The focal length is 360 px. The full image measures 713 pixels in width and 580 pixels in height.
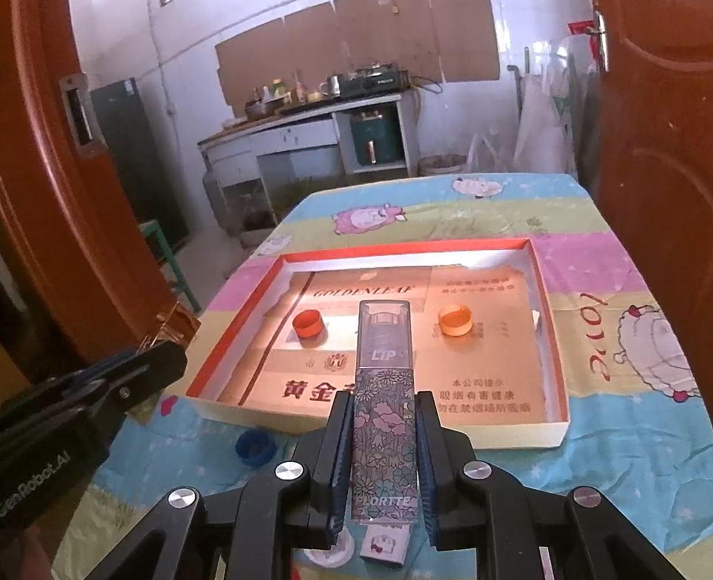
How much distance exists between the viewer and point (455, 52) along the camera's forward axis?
164.9cm

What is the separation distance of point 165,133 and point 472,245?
9.687 ft

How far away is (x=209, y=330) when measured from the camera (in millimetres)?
401

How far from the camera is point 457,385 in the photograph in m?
0.259

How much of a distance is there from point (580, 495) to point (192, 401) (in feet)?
0.961

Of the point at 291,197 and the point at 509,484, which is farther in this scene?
the point at 291,197

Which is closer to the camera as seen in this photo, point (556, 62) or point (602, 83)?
point (602, 83)

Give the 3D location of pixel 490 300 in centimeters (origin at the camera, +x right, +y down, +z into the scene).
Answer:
(12.8, 0.9, 32.6)

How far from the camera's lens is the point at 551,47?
1448mm

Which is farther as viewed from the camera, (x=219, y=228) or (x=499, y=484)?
(x=219, y=228)

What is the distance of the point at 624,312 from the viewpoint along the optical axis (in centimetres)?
27.0

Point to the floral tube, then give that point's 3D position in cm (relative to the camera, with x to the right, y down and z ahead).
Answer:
(383, 422), at (0.8, 4.1, 10.5)

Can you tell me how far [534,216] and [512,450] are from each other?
36.4cm

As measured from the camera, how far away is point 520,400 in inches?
9.14

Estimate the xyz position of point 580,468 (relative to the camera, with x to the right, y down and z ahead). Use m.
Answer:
(0.142, 0.114, 0.175)

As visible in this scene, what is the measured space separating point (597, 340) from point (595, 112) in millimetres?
1481

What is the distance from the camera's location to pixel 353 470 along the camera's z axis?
0.097 meters

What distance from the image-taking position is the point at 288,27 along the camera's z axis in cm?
177.7
